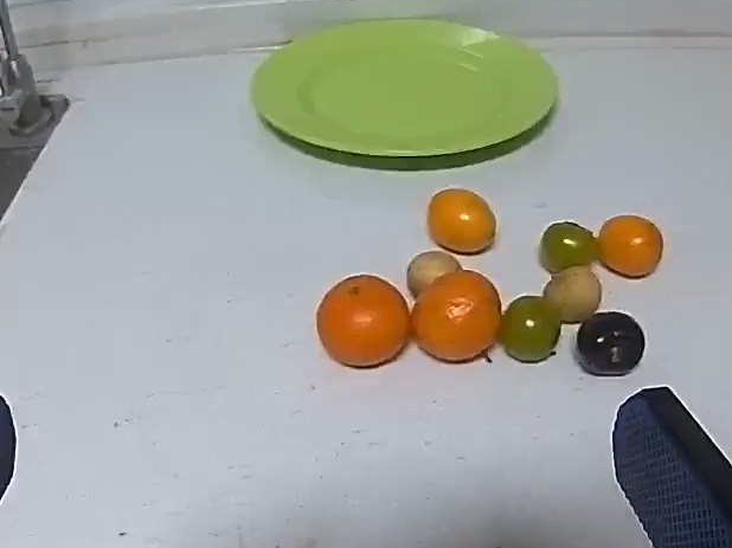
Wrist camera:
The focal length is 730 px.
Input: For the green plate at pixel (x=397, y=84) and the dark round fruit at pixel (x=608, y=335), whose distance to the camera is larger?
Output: The green plate is further away.
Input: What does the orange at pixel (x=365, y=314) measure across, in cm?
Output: My estimate is 3.9cm.
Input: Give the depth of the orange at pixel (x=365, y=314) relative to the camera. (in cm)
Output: I'd estimate 30.2cm.
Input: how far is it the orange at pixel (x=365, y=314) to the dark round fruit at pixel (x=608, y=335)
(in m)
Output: Around 0.105m.
